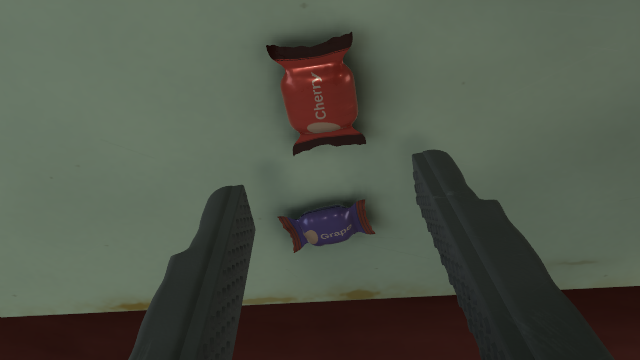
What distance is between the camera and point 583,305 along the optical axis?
440 mm

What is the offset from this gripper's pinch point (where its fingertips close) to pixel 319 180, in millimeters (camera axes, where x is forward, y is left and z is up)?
(76, 4, 4)

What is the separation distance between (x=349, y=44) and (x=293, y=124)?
3.9cm

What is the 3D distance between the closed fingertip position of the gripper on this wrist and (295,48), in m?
0.057

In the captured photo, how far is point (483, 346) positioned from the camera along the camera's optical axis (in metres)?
0.103

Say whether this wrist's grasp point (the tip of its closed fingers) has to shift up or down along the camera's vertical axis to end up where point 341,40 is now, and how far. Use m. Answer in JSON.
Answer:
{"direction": "up", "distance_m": 0.053}

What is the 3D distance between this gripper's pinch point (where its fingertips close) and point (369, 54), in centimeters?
6.2

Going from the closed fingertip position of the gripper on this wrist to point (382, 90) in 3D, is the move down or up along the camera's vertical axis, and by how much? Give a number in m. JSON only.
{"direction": "up", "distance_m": 0.039}

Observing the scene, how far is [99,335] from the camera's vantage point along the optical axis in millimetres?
427

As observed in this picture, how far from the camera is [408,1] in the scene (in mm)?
186

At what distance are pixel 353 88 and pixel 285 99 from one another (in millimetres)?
26

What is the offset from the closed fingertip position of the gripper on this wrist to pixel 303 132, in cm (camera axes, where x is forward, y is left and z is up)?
(4.4, 1.0, 2.3)

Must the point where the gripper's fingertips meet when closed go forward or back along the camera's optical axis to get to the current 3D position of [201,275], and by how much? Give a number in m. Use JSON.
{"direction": "back", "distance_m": 0.048}

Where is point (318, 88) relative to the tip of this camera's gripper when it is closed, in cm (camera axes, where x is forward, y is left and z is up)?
(2.7, 0.4, 3.7)

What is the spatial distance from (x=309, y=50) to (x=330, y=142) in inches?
1.74

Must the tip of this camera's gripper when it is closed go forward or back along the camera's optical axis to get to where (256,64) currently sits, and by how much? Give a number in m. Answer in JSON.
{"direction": "forward", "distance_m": 0.033}

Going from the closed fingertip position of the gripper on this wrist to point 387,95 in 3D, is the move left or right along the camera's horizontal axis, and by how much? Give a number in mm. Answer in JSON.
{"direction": "right", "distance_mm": 23}

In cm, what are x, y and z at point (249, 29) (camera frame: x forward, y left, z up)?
(19.1, 2.5, 5.4)

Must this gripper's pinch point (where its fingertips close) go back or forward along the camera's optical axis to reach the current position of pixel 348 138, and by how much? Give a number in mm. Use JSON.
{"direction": "forward", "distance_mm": 52}

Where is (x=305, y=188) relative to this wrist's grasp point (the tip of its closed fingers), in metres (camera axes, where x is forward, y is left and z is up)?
(0.079, 0.010, 0.000)
